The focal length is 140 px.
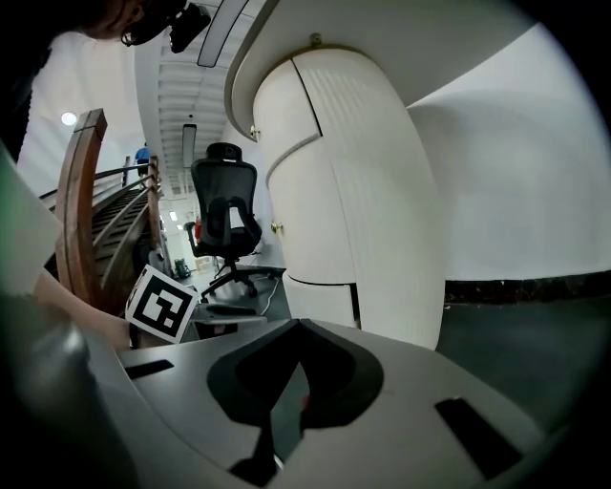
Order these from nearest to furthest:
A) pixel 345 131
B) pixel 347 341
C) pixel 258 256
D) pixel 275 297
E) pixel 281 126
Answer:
pixel 347 341 → pixel 345 131 → pixel 281 126 → pixel 275 297 → pixel 258 256

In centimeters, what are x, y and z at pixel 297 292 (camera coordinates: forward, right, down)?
(26.6, -1.3, 8.7)

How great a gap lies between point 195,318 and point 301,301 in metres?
0.177

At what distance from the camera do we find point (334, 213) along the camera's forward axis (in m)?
0.192

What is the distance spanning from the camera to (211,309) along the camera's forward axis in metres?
0.193

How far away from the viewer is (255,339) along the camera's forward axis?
0.241ft

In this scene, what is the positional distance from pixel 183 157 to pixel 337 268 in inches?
132.44

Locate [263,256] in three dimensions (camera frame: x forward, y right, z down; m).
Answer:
(1.444, -0.423, 0.096)

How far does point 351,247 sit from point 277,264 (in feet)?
3.749

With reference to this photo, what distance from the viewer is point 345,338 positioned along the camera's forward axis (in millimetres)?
75

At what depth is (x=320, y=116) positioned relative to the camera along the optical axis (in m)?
0.162

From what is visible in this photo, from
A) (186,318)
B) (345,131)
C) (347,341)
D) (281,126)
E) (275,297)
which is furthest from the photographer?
(275,297)

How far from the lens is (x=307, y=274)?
0.242 metres

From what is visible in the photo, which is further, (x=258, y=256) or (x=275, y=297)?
(x=258, y=256)

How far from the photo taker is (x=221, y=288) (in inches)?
46.88

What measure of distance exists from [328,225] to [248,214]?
1.000 metres

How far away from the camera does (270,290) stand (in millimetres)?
968

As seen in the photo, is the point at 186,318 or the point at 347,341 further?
the point at 186,318

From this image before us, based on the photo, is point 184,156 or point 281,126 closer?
point 281,126

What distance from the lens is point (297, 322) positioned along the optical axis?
0.099 m

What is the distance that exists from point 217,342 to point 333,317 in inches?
7.76

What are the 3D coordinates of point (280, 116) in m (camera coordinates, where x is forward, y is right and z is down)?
(0.197, -0.041, -0.225)

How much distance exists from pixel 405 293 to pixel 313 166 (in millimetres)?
219
